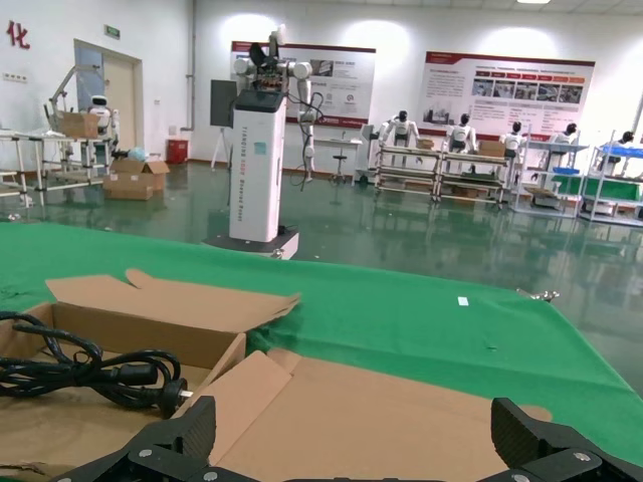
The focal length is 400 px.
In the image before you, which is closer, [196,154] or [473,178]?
[473,178]

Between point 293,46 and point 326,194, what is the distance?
261.0 cm

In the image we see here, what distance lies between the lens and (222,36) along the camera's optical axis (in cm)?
654.3

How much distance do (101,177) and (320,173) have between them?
3.311 m

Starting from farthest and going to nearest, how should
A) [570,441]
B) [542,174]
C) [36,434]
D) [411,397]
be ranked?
[542,174], [411,397], [36,434], [570,441]

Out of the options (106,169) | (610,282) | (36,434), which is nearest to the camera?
(36,434)

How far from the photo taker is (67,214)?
382.6cm

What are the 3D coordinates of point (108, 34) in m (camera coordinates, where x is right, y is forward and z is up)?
(-2.973, 5.365, 2.881)

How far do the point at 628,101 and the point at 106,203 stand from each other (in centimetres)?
730.8

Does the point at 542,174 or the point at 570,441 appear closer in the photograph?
the point at 570,441

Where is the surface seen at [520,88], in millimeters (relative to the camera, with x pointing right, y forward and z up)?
(3063, 6058, 2402)

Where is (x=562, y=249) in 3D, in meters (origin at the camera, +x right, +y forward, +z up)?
(2.474, 4.050, -0.064)

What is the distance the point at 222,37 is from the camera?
654.7cm

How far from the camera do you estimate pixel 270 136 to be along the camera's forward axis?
248.6cm

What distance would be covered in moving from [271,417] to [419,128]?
21.567 ft

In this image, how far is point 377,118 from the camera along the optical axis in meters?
6.496

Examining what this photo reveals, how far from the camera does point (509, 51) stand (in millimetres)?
5945

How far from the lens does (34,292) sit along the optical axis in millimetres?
596

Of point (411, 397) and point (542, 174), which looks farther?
point (542, 174)

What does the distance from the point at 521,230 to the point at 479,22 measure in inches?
135.49

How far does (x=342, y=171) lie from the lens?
6.598 m

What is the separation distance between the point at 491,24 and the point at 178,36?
5.002m

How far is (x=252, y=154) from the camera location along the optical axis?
2514 mm
